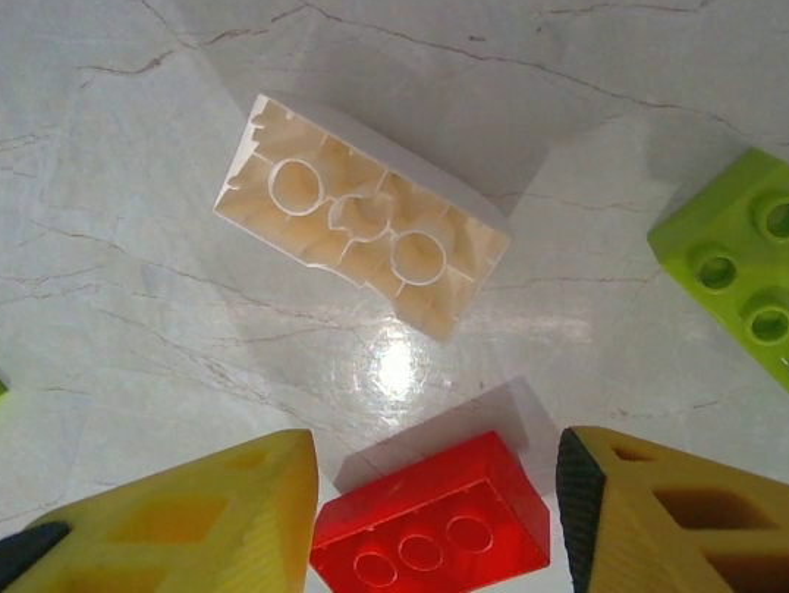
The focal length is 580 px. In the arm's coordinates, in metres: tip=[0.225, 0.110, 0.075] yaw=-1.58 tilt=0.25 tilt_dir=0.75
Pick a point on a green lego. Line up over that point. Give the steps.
Green lego: pixel (756, 247)
Where the gripper would land: (479, 305)
Offset right in the image ≈ 0.060 m
Offset up in the image ≈ 0.026 m
Image right, in the arm's axes = (cos(yaw), sin(yaw)) = (cos(-1.58), sin(-1.58)) = (-0.009, -1.000)
Image up, in the arm's axes = (-sin(yaw), cos(yaw)) = (1.000, -0.009)
Move = offset right × image right + offset up × image up = 0.060 × (-0.009, -1.000) + 0.026 × (1.000, -0.009) = (0.025, -0.060) m
Target = tip + move = (0.225, 0.110) + (0.025, -0.060) = (0.250, 0.050) m
Length of the move = √(0.025² + (-0.060)²) = 0.065 m
Lined up before moving (within 0.02 m)? 0.065 ≥ 0.02, so no
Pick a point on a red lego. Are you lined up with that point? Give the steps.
Red lego: pixel (456, 523)
Where the gripper would land: (479, 305)
Offset right in the image ≈ -0.004 m
Offset up in the image ≈ -0.054 m
Image right, in the arm's axes = (cos(yaw), sin(yaw)) = (cos(-1.58), sin(-1.58)) = (-0.009, -1.000)
Image up, in the arm's axes = (-sin(yaw), cos(yaw)) = (1.000, -0.009)
Move = offset right × image right + offset up × image up = -0.004 × (-0.009, -1.000) + (-0.054) × (1.000, -0.009) = (-0.054, 0.004) m
Target = tip + move = (0.225, 0.110) + (-0.054, 0.004) = (0.171, 0.114) m
Length of the move = √((-0.054)² + 0.004²) = 0.054 m
Lined up (within 0.02 m)? 0.054 ≥ 0.02, so no
